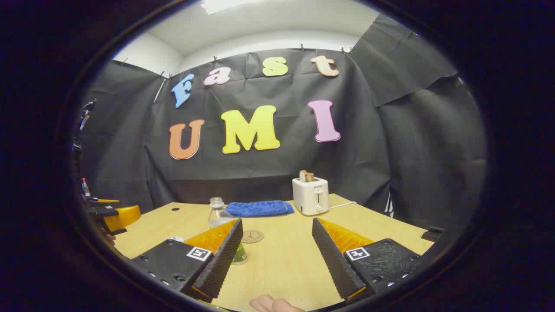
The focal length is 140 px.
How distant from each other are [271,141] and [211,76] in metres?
0.932

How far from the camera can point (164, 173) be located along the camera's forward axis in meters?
0.854

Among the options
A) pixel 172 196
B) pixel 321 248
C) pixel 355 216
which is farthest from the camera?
pixel 172 196

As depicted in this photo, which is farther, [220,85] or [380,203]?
[220,85]

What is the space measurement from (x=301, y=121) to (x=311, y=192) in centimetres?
49.1

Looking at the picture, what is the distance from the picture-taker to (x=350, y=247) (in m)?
0.074

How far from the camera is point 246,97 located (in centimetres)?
86.6

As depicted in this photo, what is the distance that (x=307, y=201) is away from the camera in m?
0.547

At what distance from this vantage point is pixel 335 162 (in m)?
0.781

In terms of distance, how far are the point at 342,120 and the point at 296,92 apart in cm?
37.9

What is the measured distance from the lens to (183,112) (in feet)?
2.974

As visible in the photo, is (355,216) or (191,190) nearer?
(355,216)

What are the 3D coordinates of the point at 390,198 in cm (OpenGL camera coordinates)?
(77.2, -30.1, -68.3)

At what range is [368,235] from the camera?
0.997 ft

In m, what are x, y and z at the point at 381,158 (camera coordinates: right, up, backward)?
(0.659, 0.006, -0.712)

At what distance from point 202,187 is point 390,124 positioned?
52.12 inches

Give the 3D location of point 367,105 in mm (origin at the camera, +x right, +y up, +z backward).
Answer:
(601, 420, -728)

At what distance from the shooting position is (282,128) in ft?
2.715

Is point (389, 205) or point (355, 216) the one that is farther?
point (389, 205)

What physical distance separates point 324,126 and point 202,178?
0.868m

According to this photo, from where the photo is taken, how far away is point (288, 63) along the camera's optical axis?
861mm

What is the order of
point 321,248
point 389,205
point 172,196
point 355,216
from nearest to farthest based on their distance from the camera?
point 321,248
point 355,216
point 389,205
point 172,196

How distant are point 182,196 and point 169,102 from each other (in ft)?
3.334
